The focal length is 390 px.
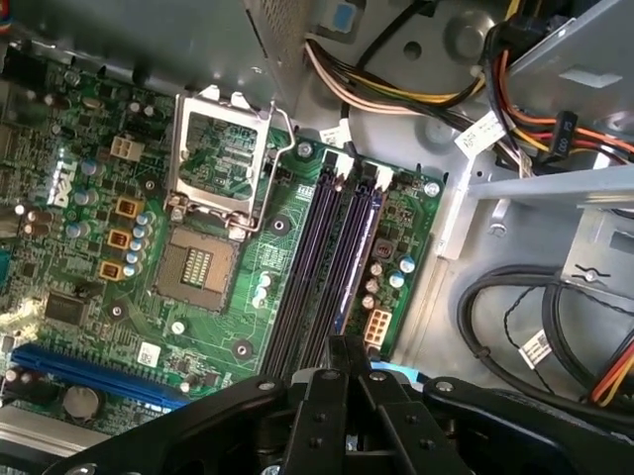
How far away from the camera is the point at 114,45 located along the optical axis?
17.4 cm

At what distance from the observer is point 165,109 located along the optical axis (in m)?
0.210

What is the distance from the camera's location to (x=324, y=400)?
0.101 m

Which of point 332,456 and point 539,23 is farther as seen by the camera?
point 539,23

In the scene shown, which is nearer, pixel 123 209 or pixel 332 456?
pixel 332 456

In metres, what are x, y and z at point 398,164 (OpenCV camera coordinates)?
(0.046, -0.044, 0.222)

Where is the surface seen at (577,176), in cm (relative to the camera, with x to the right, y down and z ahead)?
(8.1, -2.0, 12.1)

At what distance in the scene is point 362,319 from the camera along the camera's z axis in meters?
0.213

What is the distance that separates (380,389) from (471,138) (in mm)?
132

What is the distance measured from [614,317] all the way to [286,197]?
20.6cm

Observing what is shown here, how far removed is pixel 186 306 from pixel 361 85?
15.4 cm

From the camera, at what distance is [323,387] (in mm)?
109

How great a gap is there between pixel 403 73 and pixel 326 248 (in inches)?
4.18

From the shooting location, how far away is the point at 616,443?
0.082 metres

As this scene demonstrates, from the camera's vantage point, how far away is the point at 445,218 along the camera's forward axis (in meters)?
0.223

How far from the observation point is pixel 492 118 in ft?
0.590

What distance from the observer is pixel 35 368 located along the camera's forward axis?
21.7 cm

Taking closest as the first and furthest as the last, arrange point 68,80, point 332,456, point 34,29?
point 332,456 → point 34,29 → point 68,80

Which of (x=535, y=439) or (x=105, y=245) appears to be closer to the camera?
(x=535, y=439)

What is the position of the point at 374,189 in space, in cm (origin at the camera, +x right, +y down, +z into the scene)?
(2.9, -2.7, 19.9)

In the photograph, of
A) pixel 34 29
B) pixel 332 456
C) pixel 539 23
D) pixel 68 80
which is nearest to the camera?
pixel 332 456

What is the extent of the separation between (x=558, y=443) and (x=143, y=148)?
216mm

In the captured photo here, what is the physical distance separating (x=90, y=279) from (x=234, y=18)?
17.9cm
